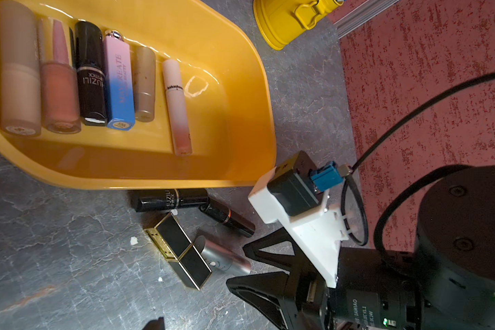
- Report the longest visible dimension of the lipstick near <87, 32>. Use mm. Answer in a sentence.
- Based on the photo, the length of the lipstick near <87, 32> is estimated at 79 millimetres.
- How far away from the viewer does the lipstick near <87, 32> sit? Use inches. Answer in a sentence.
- In camera coordinates, the lipstick near <87, 32> has a depth of 7 inches.
